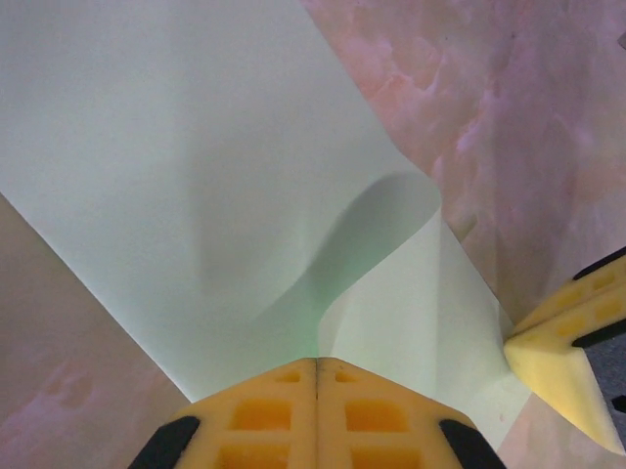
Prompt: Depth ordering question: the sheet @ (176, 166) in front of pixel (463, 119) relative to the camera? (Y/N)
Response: Y

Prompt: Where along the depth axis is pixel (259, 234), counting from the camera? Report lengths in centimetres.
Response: 10.8 cm

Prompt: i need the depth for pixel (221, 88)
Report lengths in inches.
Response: 4.2 in

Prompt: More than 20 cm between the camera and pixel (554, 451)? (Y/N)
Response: N

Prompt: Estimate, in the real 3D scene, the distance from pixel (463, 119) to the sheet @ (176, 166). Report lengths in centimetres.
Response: 10.8 cm

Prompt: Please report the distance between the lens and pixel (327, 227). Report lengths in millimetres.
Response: 117 mm

